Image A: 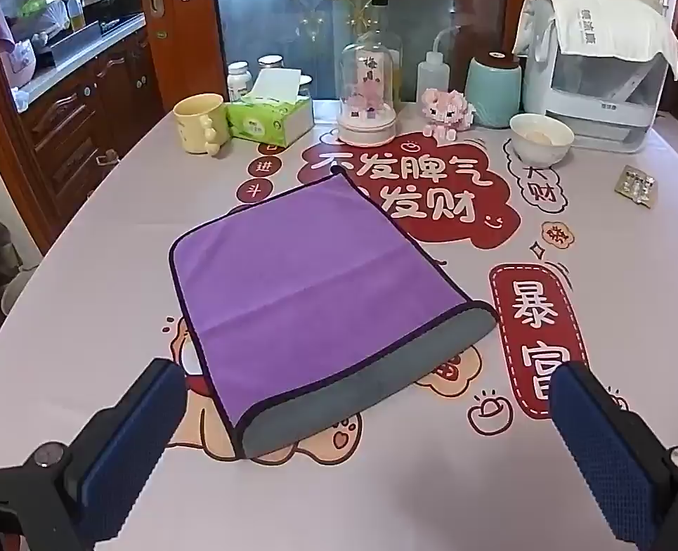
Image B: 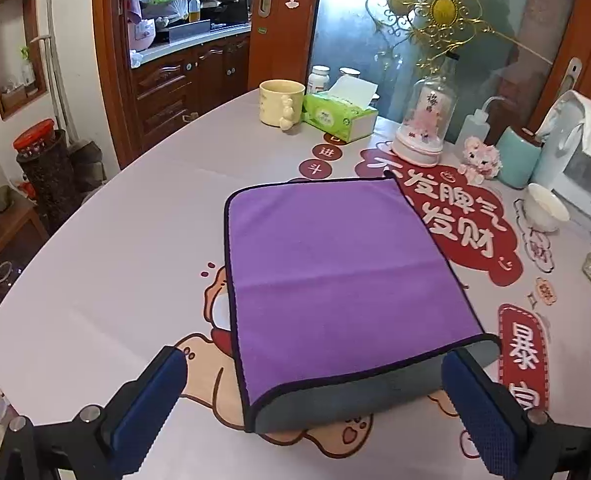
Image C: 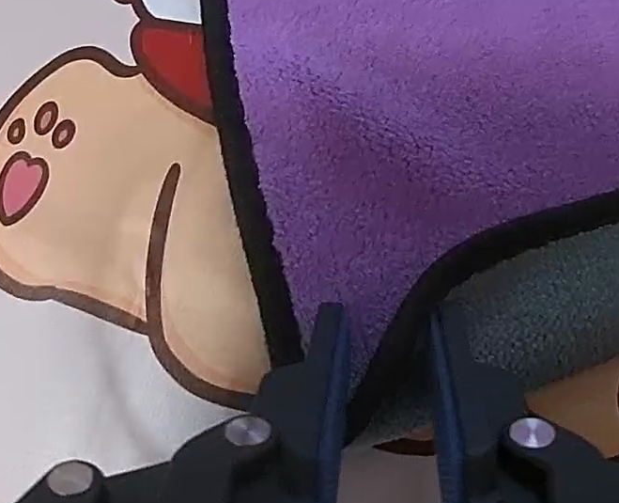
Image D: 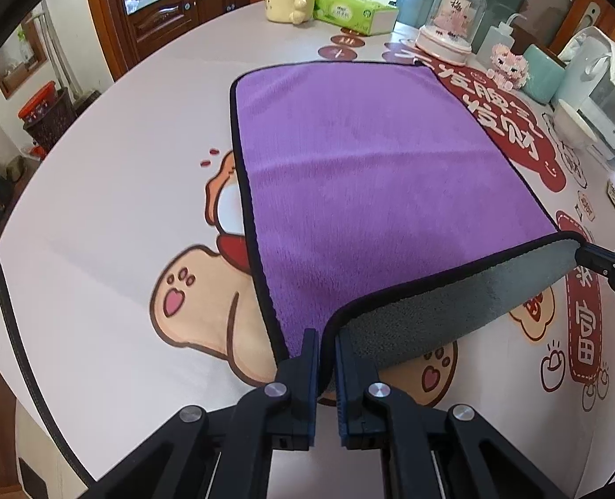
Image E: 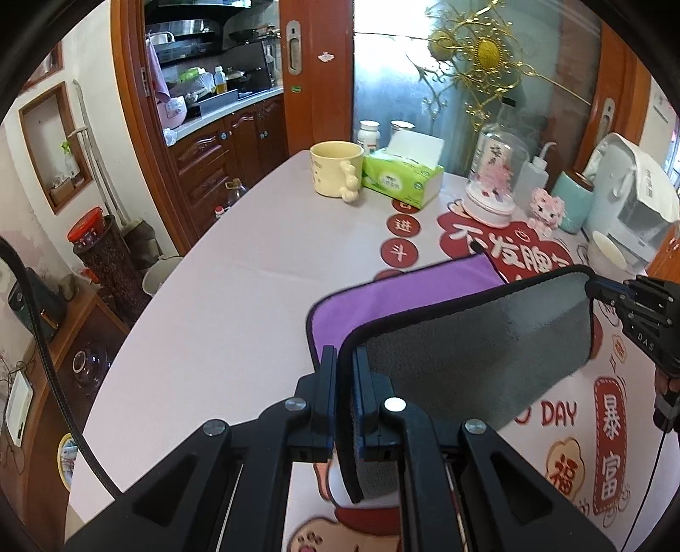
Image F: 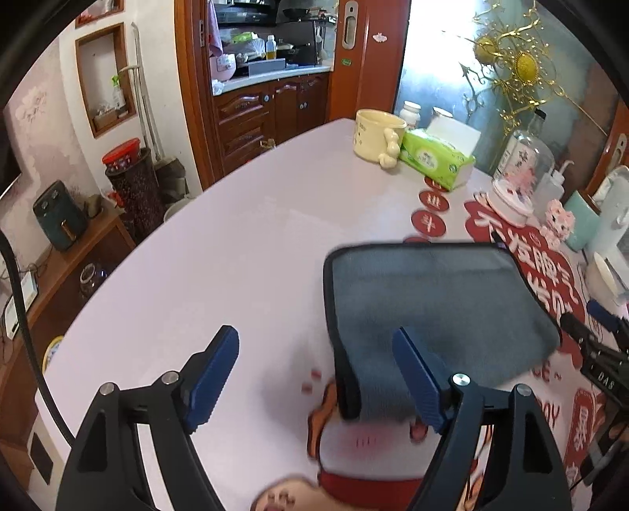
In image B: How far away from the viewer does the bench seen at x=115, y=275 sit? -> 32.9cm.
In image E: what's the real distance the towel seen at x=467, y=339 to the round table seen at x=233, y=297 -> 27.0cm.
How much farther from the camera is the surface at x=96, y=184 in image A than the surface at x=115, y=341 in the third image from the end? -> 147.0cm.
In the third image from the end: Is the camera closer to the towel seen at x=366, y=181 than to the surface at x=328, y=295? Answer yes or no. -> No.
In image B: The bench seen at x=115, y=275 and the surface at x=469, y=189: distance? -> 62.9cm.
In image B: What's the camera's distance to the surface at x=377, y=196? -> 46.7cm.
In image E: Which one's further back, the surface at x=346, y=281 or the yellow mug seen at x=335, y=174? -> The yellow mug seen at x=335, y=174.
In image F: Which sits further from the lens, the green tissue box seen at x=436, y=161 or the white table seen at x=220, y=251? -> The green tissue box.
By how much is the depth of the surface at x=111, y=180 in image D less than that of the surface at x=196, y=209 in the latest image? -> 10.7cm.
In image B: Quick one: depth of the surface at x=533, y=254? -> 43.0cm.
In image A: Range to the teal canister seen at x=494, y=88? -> 70.3cm.
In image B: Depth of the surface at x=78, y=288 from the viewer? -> 30.9cm.
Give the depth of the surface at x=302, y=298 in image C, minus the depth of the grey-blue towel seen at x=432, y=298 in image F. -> -9.2cm.
